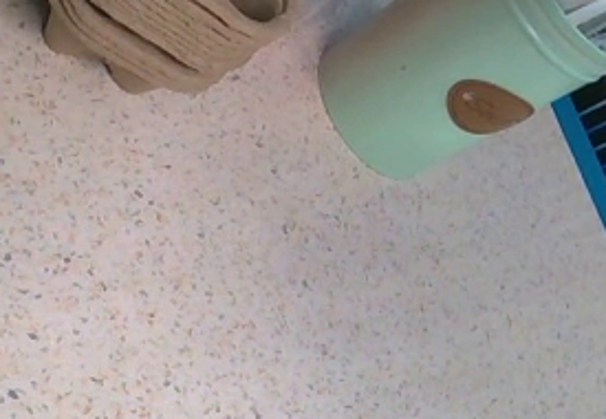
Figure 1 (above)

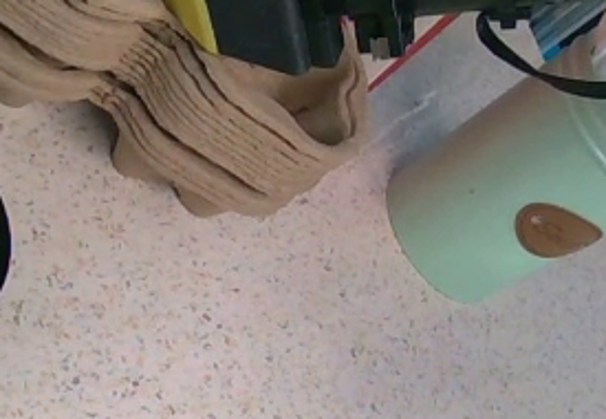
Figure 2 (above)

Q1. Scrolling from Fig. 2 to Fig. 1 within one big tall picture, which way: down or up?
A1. down

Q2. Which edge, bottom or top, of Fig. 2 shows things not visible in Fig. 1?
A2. top

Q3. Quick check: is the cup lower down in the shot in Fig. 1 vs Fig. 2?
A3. no

